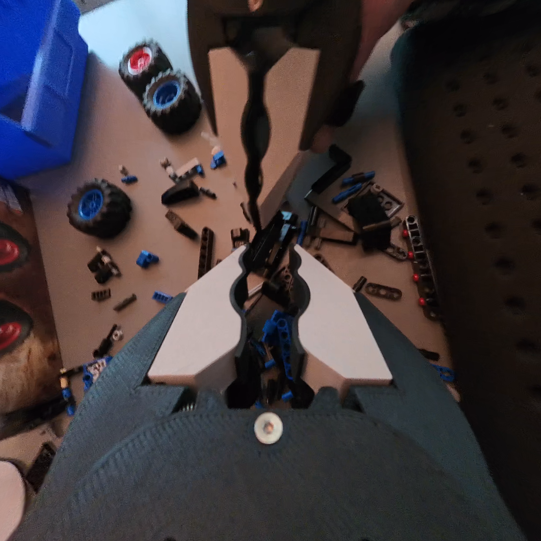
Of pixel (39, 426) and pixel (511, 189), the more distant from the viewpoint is pixel (39, 426).
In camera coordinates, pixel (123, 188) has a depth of 246 mm.
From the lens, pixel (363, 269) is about 167 mm away.
